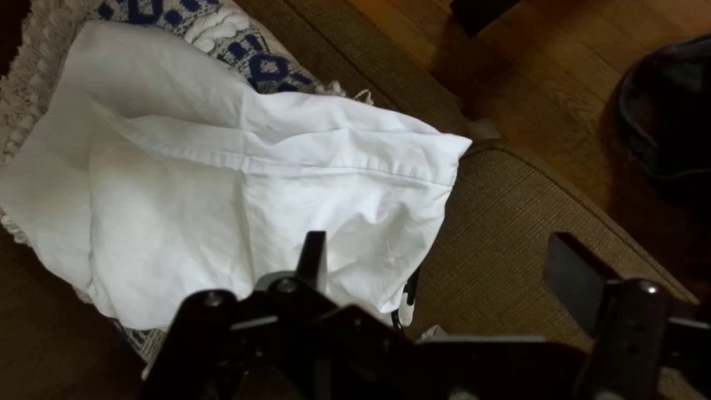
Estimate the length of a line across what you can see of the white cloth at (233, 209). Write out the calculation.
True size ~ 33.4 cm
Edges: (27, 138), (413, 272)
Apparent size = sqrt((413 - 27)**2 + (272 - 138)**2) = 409 px
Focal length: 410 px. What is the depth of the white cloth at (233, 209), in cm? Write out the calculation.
Depth = focal length * true size / apparent size = 410 * 33.4 / 409 = 33.5 cm
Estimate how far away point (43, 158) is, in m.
0.340
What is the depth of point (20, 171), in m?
0.342
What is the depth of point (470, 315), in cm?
42.7
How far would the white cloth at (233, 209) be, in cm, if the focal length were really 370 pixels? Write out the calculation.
Depth = focal length * true size / apparent size = 370 * 33.4 / 409 = 30.2 cm
